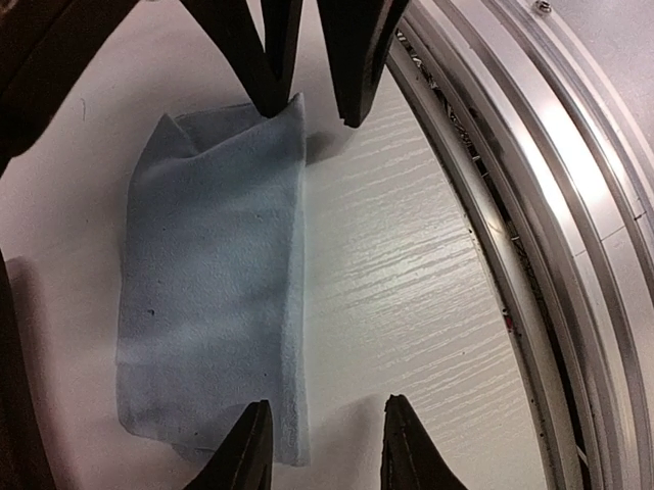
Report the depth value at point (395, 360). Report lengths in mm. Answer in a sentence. In camera coordinates, point (395, 360) has a depth of 113 mm.
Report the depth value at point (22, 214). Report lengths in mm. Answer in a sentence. In camera coordinates, point (22, 214) has a depth of 130 mm.
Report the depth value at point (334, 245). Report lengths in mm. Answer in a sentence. In camera coordinates, point (334, 245) has a depth of 124 mm.
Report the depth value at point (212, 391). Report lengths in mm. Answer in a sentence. In camera coordinates, point (212, 391) has a depth of 111 mm.
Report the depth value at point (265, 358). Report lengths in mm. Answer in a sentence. In camera coordinates, point (265, 358) has a depth of 114 mm.
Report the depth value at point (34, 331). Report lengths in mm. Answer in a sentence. In camera coordinates, point (34, 331) has a depth of 116 mm.
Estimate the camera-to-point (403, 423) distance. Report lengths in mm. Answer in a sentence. The depth of point (403, 423) is 77 mm.
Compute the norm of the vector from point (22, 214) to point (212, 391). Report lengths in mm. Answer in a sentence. The straight-line distance between point (22, 214) and point (212, 391) is 129 mm.
